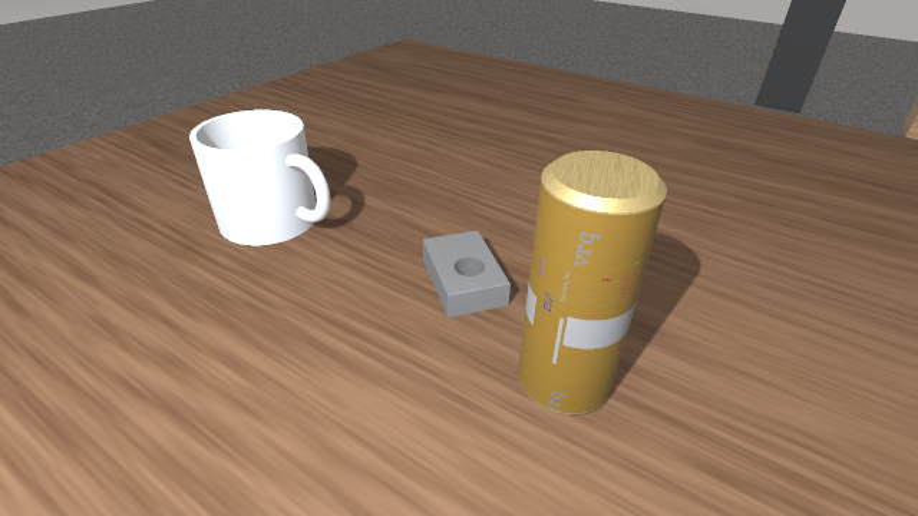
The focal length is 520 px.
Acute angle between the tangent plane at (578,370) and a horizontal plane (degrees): 90 degrees
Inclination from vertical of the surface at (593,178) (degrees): 90 degrees
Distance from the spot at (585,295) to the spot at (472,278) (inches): 5 inches
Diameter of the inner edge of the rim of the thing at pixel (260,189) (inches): 3 inches
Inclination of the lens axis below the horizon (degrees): 36 degrees
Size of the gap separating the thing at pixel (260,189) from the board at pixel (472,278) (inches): 3 inches
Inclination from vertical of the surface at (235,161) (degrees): 0 degrees
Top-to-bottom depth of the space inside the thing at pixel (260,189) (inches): 3 inches
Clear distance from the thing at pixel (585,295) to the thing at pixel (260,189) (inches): 7 inches
